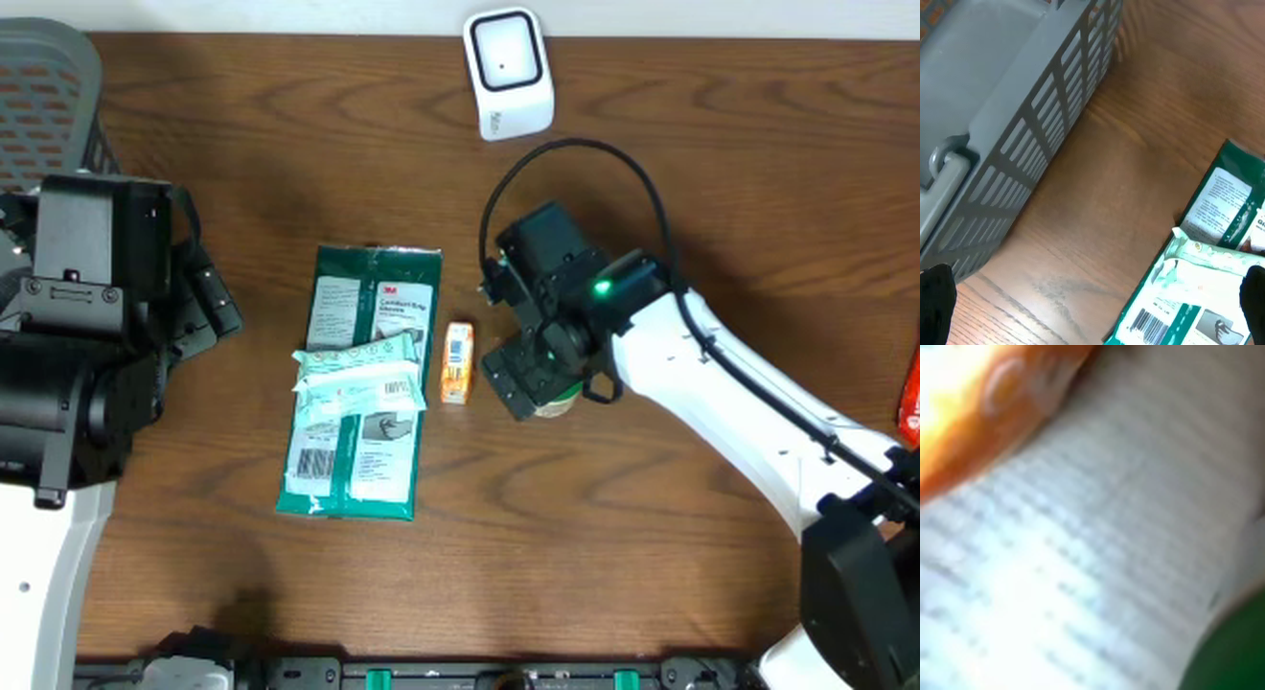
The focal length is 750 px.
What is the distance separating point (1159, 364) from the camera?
0.545ft

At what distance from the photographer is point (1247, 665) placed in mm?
89

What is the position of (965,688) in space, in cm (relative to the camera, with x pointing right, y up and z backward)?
(-2.9, -4.2, -19.7)

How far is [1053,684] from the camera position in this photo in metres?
0.190

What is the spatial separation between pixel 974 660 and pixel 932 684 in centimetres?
1.3

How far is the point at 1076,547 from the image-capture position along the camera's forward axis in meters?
0.181

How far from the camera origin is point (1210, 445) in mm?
167

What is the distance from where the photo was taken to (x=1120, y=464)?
0.569 feet

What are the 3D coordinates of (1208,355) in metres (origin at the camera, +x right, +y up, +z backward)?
(0.025, 0.035, -0.163)

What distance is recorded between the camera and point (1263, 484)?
0.165m

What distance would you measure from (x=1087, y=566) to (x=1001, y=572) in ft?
0.067

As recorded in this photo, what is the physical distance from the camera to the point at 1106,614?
0.600 ft

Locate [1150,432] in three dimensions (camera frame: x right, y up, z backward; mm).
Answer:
(13, 19, -170)

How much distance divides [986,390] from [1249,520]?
6.9cm

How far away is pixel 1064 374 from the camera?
0.152 metres

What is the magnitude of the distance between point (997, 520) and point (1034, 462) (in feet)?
0.054
